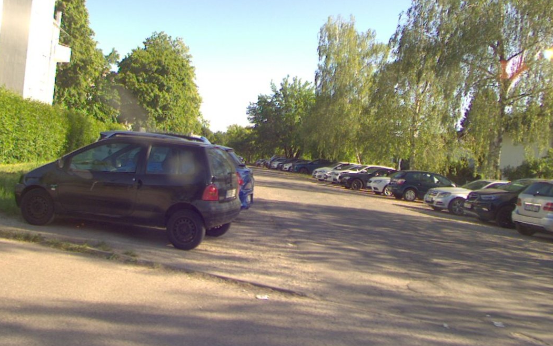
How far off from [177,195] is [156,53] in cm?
6569

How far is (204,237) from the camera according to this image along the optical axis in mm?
7049

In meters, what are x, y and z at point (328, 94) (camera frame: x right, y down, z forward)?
(4.36, -6.54, 45.00)

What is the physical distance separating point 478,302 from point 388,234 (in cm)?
471

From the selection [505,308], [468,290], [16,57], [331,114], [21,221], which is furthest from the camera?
[331,114]

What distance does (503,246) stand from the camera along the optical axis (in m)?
11.1

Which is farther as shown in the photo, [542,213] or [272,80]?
[272,80]

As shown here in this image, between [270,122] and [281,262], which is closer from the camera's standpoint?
[281,262]

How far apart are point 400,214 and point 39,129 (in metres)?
13.7

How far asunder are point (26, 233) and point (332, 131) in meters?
38.6

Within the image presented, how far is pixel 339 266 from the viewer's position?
23.6ft

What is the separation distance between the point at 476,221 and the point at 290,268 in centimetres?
1231

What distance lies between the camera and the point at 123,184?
719 cm

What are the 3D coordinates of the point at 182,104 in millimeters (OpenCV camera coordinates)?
(-13083, -9191, 71398)

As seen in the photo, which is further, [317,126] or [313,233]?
[317,126]

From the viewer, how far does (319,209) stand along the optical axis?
47.8 feet

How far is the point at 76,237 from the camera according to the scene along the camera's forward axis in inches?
275

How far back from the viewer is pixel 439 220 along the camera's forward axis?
15.1m

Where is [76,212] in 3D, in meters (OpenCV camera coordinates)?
(-2.90, 0.55, 7.32)

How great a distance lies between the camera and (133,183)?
7.16m

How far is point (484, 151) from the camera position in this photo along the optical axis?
30344 millimetres

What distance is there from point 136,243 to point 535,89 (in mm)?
21684

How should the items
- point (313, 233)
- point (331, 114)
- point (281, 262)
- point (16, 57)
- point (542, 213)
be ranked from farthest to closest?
point (331, 114) → point (16, 57) → point (542, 213) → point (313, 233) → point (281, 262)
